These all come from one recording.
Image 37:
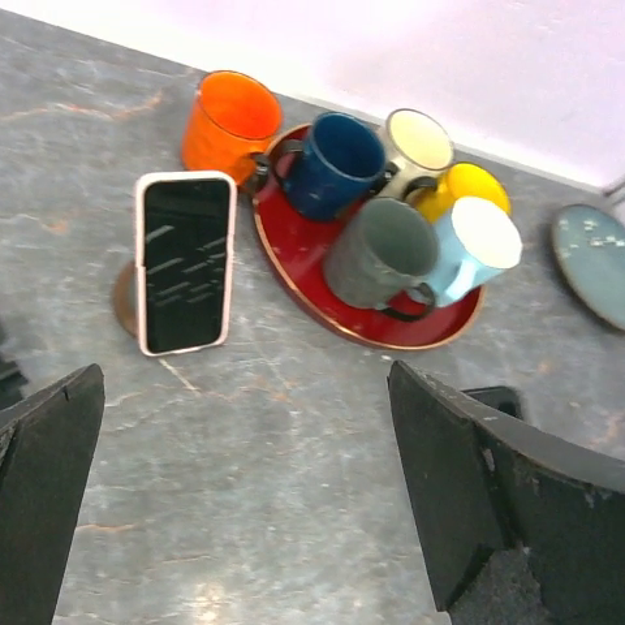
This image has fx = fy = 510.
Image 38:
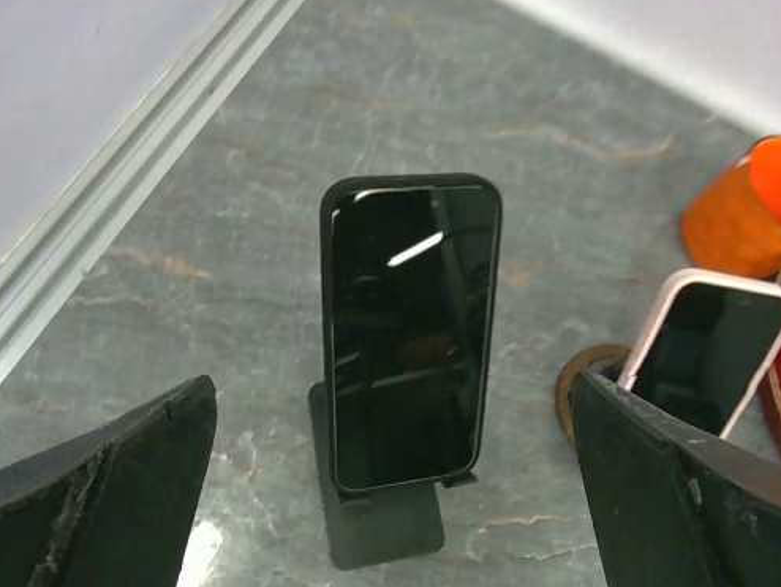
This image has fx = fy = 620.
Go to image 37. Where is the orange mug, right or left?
left
